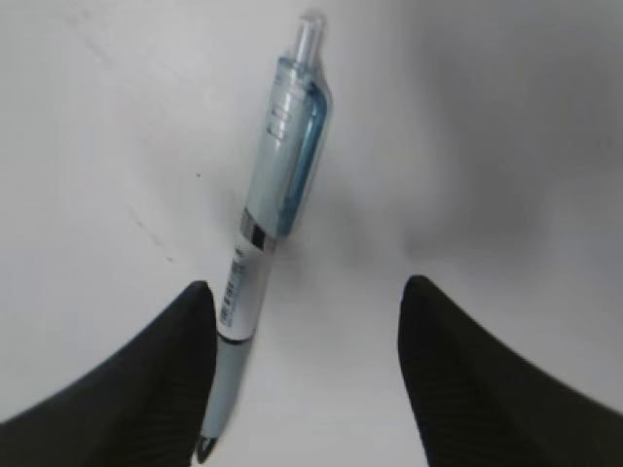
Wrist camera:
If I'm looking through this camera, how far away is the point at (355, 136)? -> 13.0 centimetres or so.
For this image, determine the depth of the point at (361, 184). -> 13.5 centimetres or so.
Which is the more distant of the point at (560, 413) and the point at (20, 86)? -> The more distant is the point at (20, 86).
